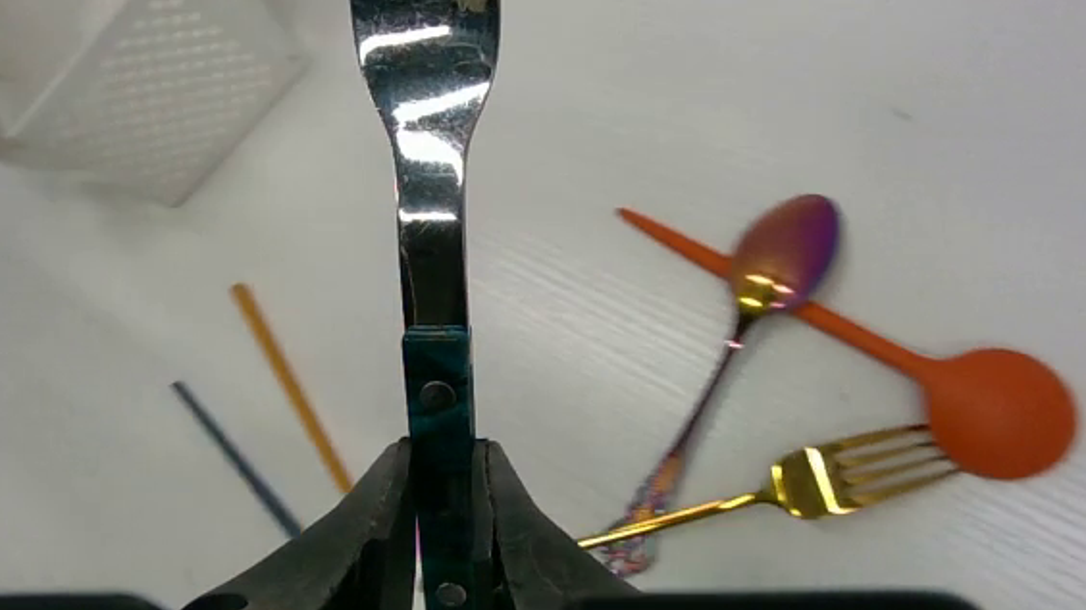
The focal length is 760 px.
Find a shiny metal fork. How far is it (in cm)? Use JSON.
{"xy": [840, 478], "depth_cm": 25.1}
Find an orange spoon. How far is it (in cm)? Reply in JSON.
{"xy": [1002, 412], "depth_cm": 23.8}
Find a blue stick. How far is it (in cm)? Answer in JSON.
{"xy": [262, 489], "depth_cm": 37.6}
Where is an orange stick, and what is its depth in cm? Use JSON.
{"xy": [241, 291], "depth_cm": 40.3}
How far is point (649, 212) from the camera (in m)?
0.311
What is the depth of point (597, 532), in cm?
29.8
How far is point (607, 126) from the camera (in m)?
0.326
